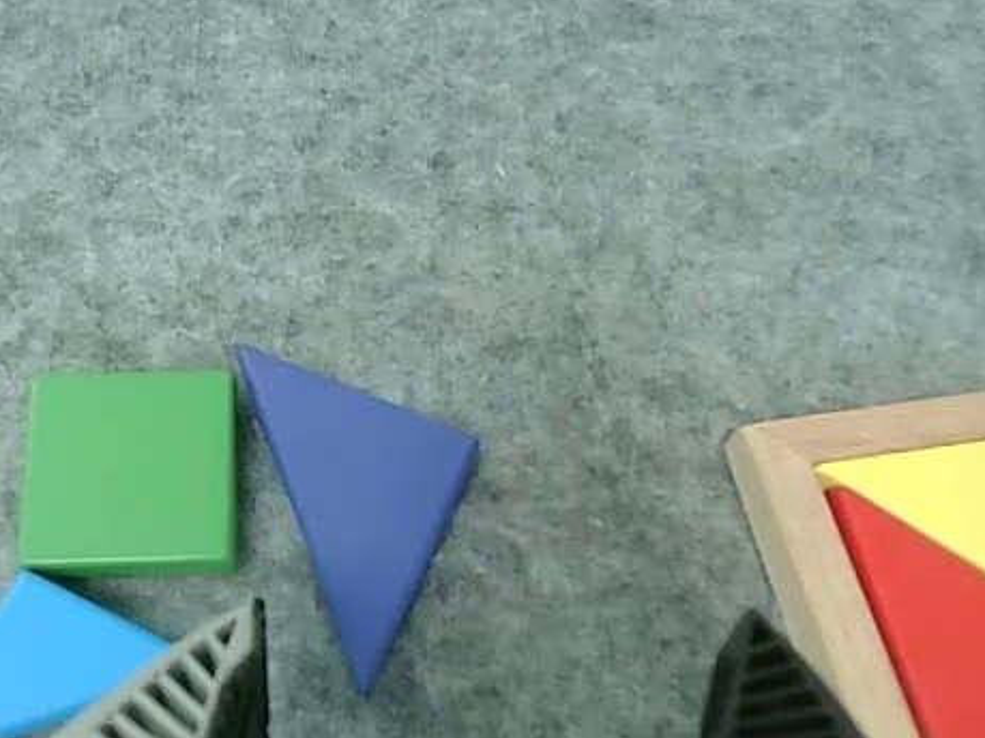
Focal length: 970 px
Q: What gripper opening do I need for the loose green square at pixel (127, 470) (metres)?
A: ~0.035 m
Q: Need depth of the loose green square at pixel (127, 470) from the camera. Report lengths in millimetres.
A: ~161 mm
